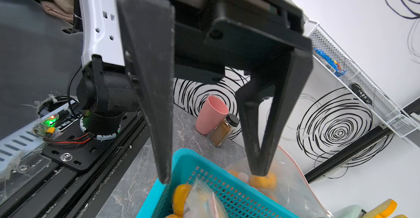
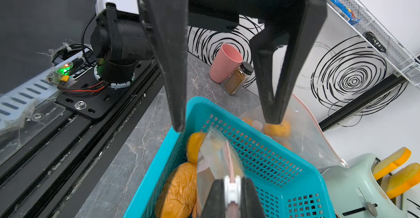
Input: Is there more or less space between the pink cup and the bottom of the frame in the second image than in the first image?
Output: more
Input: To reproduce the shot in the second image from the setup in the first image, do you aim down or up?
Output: down
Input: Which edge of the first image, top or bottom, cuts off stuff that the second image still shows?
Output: bottom
